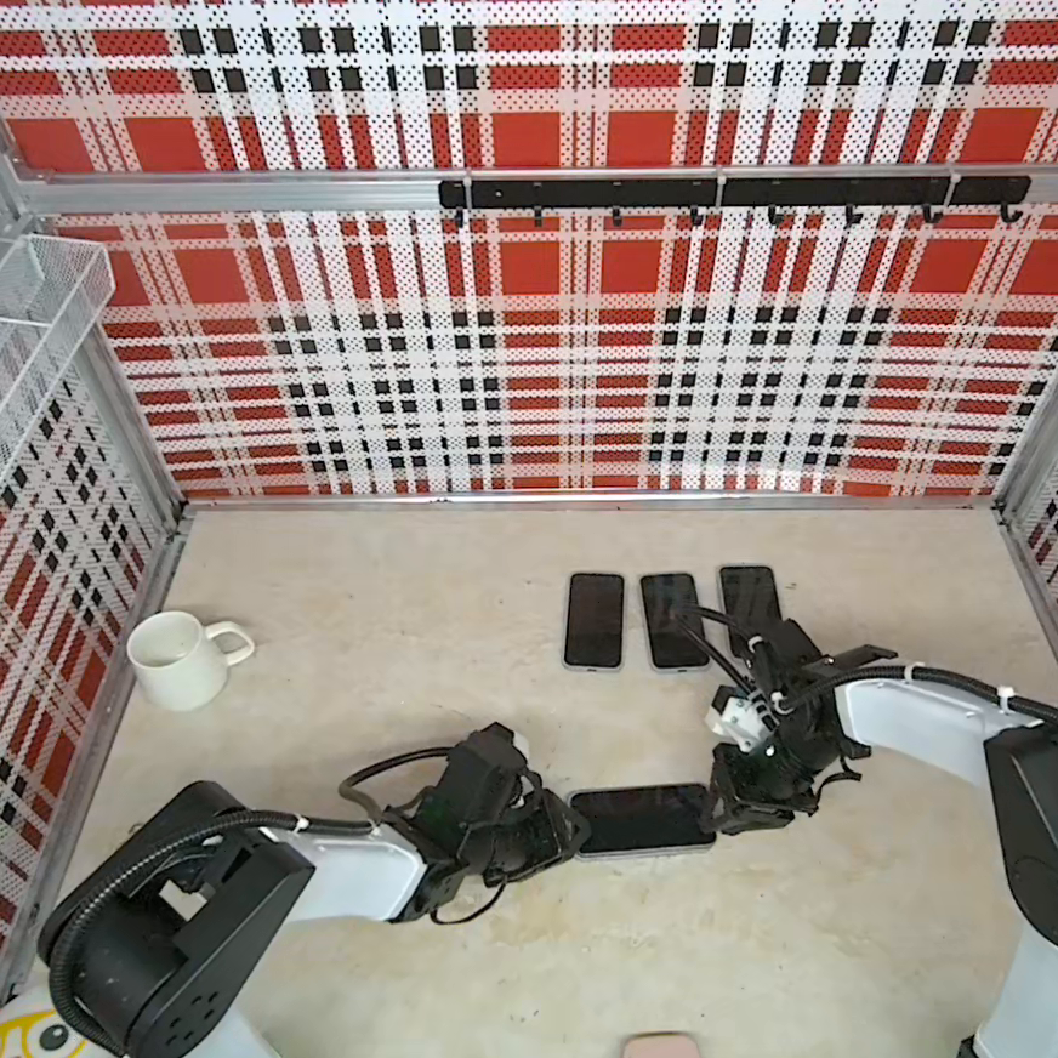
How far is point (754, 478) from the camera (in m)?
1.27
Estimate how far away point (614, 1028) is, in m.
0.81
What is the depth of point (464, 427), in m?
1.20
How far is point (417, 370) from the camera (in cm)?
112.4
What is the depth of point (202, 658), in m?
0.99
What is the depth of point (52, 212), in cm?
92.3
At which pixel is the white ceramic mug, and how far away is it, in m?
(178, 661), 0.974 m
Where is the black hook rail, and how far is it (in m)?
(931, 194), 0.898 m
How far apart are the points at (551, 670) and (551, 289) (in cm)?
44.5
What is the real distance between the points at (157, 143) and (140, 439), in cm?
39.5
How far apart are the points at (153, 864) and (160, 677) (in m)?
0.56
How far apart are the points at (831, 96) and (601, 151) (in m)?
0.23
